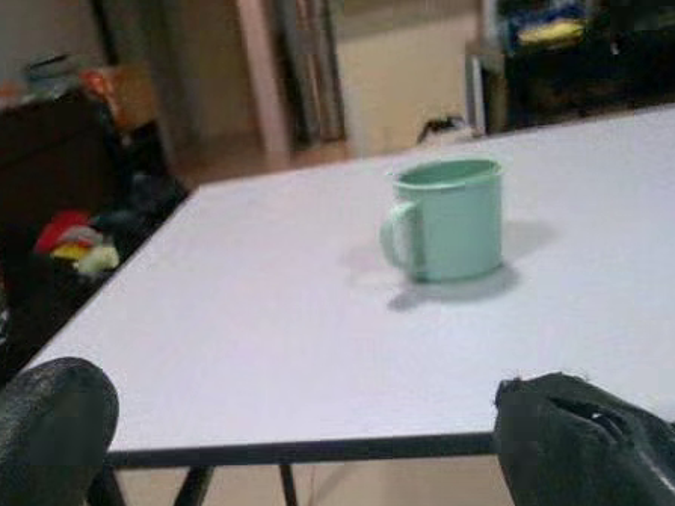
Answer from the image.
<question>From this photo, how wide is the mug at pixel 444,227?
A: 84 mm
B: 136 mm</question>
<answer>A</answer>
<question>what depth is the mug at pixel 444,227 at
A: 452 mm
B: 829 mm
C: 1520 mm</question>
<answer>A</answer>
